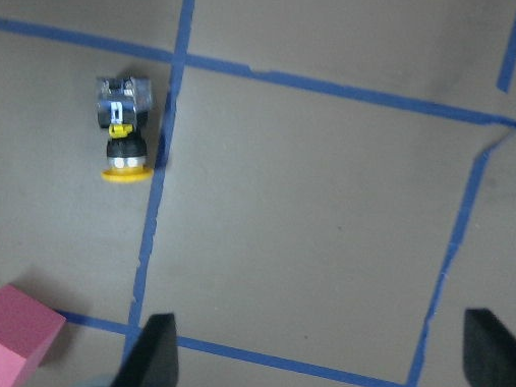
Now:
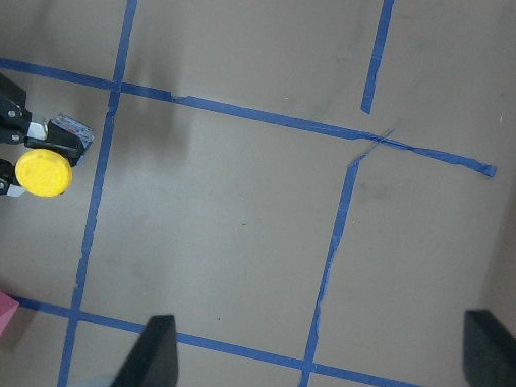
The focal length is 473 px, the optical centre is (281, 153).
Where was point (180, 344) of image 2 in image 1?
[258, 365]
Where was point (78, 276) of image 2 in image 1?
[136, 288]
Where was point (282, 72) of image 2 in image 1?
[395, 38]
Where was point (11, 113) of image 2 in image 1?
moved
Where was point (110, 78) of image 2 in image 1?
[171, 49]
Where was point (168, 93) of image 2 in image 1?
[246, 66]
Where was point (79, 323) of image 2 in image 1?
hidden
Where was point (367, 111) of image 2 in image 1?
[505, 89]
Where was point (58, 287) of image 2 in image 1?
[112, 301]
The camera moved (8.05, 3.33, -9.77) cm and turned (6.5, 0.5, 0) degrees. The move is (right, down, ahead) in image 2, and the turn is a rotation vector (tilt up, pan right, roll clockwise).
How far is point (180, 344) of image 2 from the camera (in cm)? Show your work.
In image 1: (258, 365)
Lens distortion: small
With the camera's turn undone = (258, 365) rotated by (-6.5, -0.5, 0) degrees = (252, 433)
Disparity in y = 433 − 344 = 89 px
Pixels from centre = 433 − 153 = 280 px
Depth = (focal length × move down − pixels from centre × move ahead) / disparity = (473 × 3.33 − 280 × (-9.77)) / 89 = (1575.09 − (-2735.6)) / 89 = 4310.69 / 89 = 48.4 cm
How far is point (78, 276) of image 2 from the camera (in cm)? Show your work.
In image 1: (136, 288)
Lens distortion: small
With the camera's turn undone = (136, 288) rotated by (-6.5, -0.5, 0) degrees = (126, 349)
Disparity in y = 349 − 276 = 73 px
Pixels from centre = 349 − 153 = 196 px
Depth = (focal length × move down − pixels from centre × move ahead) / disparity = (473 × 3.33 − 196 × (-9.77)) / 73 = (1575.09 − (-1914.92)) / 73 = 3490.01 / 73 = 47.8 cm
